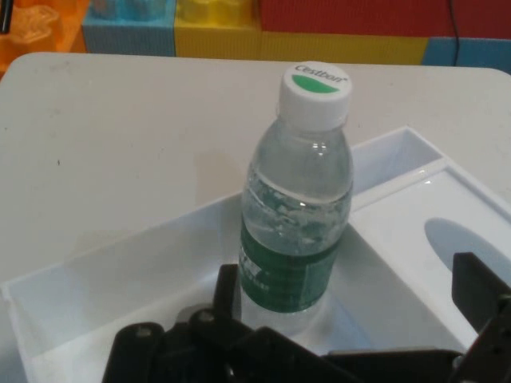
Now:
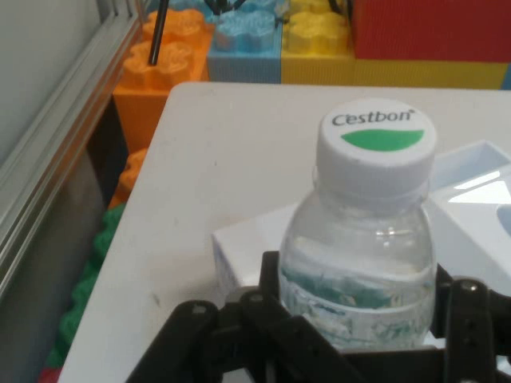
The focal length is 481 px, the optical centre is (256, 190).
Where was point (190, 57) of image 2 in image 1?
[55, 23]
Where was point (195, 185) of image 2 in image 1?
[25, 194]
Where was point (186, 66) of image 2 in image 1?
[49, 35]
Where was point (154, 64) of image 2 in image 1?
[6, 32]
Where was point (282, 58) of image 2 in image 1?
[175, 28]
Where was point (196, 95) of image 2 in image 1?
[46, 69]
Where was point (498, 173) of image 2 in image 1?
[424, 173]
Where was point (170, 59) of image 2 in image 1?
[28, 26]
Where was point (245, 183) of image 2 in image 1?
[100, 188]
